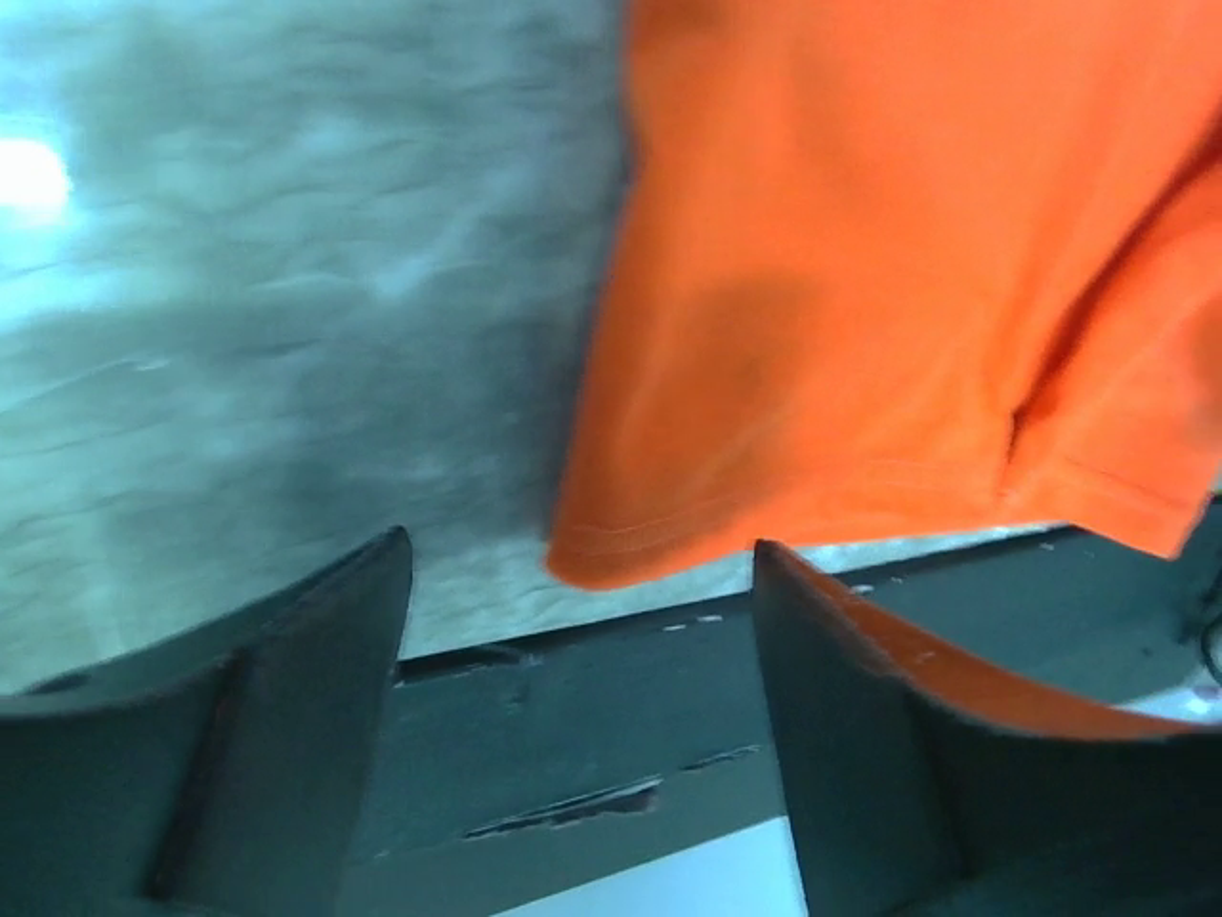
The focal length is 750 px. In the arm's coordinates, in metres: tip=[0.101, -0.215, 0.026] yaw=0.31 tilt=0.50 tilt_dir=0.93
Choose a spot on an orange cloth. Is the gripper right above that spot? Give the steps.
Orange cloth: at (913, 295)
Spot straight below the gripper: (565, 529)
Offset right in the image ≈ 0.082 m
Offset up in the image ≈ 0.038 m
Image right, in the arm's axes = (cos(yaw), sin(yaw)) = (cos(0.31), sin(0.31)) = (0.952, 0.305)
Image up, in the arm's axes = (-sin(yaw), cos(yaw)) = (-0.305, 0.952)
Move = offset right × image right + offset up × image up = 0.082 × (0.952, 0.305) + 0.038 × (-0.305, 0.952) = (0.066, 0.061) m
Goal = tip + move = (0.101, -0.215) + (0.066, 0.061) = (0.167, -0.154) m
Length of the move = √(0.066² + 0.061²) = 0.090 m
Lined up (within 0.02 m)? 0.090 ≥ 0.02, so no
